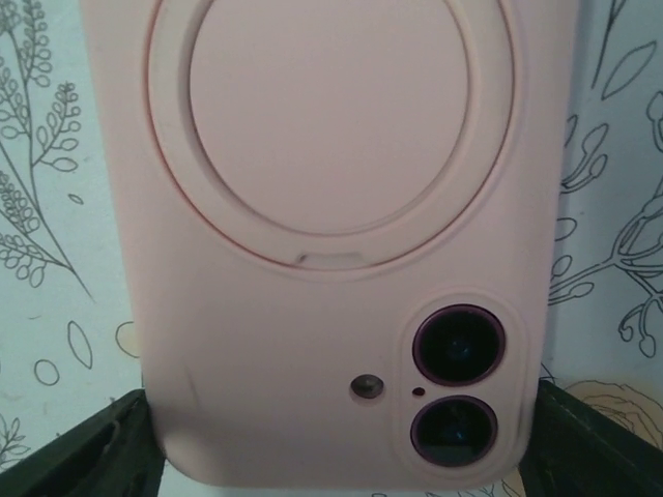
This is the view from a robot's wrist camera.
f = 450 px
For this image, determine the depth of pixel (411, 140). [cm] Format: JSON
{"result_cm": 7.1}
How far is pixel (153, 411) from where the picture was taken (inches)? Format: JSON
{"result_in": 3.5}
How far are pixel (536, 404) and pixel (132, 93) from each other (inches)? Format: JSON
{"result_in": 3.7}
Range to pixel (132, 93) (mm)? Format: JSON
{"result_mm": 70}
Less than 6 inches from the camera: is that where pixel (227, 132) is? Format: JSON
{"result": true}
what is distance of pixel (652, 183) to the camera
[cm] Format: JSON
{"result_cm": 8.2}
